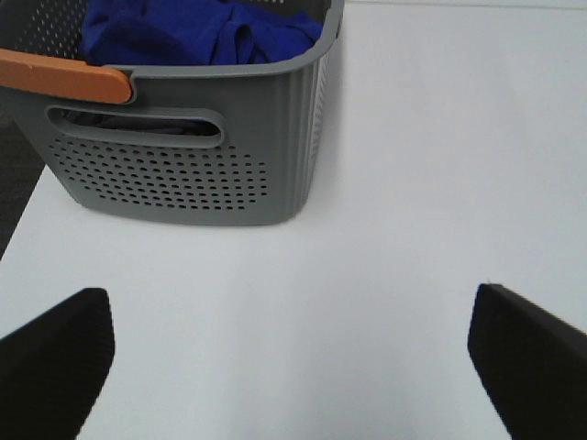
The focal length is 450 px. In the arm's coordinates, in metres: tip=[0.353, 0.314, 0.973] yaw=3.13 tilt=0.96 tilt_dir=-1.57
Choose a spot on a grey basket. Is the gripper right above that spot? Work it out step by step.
Grey basket: at (183, 174)
Where the gripper would land: (287, 438)
Offset right in the picture: about -0.083 m
Offset up in the picture: about 0.173 m
Picture right, in the arm's axes = (cos(yaw), sin(yaw)) = (cos(3.13), sin(3.13)) = (-1.000, 0.012)
Picture up, in the arm's axes = (-sin(yaw), cos(yaw)) = (-0.012, -1.000)
Move = offset right * picture right + offset up * picture up = -0.083 * (-1.000, 0.012) + 0.173 * (-0.012, -1.000) = (0.081, -0.174) m
New position = tip + move = (0.353, 0.314) + (0.081, -0.174) = (0.434, 0.140) m
Length of the move = sqrt(0.081^2 + (-0.174)^2) = 0.192 m
Lined up (within 0.02 m)? 0.192 >= 0.02, so no
